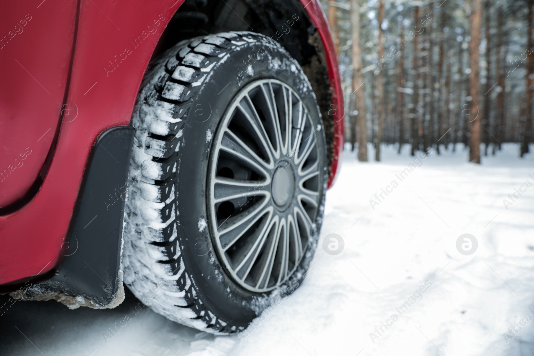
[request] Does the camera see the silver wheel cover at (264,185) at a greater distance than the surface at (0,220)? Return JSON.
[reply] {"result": true}
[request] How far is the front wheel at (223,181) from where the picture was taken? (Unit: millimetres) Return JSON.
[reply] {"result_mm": 583}
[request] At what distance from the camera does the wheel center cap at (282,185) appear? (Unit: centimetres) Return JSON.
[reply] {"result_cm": 70.3}
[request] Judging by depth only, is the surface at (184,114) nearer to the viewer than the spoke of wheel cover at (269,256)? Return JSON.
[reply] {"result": true}
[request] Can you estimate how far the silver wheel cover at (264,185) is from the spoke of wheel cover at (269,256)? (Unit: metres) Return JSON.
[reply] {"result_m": 0.141}
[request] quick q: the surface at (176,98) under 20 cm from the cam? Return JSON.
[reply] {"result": false}
